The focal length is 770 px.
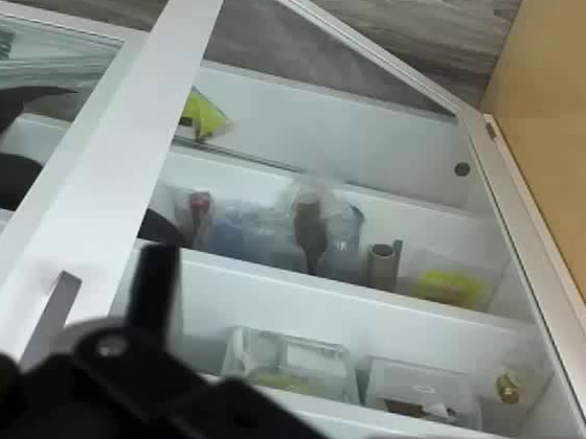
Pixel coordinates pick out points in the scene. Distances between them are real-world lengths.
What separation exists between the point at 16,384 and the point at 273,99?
1348 mm

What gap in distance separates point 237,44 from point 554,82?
591 millimetres

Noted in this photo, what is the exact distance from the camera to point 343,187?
1.175m

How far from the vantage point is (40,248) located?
19.14 inches

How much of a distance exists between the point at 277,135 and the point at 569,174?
21.10 inches

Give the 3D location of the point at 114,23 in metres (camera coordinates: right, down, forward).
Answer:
(-0.367, -0.403, 1.545)

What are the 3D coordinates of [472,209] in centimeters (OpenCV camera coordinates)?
(29.3, -1.7, 128.0)

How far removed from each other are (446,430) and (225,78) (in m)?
0.837

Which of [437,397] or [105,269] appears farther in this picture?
[437,397]

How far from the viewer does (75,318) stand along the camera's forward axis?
1.447 feet

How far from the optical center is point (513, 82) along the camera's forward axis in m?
1.473

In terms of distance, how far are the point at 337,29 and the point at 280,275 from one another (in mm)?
680

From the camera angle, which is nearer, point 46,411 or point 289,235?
point 46,411

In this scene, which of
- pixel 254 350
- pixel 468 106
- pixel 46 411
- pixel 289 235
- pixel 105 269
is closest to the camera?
pixel 46 411

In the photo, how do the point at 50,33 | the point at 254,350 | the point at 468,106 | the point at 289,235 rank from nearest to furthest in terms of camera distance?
the point at 254,350
the point at 289,235
the point at 50,33
the point at 468,106

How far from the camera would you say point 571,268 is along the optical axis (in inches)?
42.04

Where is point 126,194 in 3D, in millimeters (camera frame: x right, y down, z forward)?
(-125, -18, 567)

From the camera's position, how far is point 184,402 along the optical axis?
0.312 ft

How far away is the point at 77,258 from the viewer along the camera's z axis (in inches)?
19.21

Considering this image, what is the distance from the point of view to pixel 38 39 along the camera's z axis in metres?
1.372

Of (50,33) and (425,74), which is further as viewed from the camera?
(425,74)

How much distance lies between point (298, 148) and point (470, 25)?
1.395 ft

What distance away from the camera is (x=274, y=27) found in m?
1.490
